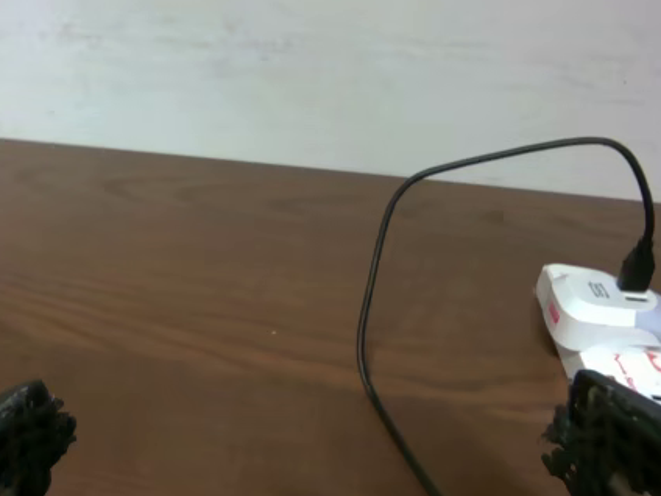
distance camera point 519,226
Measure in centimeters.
Around 51.0 centimeters.

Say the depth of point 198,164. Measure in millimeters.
616 millimeters, roughly.

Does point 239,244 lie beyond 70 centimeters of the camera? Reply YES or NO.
NO

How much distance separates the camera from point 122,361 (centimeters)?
The camera is 33.1 centimeters from point 122,361.

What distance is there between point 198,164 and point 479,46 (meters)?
About 0.347 meters apart.

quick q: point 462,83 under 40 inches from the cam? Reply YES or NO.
YES

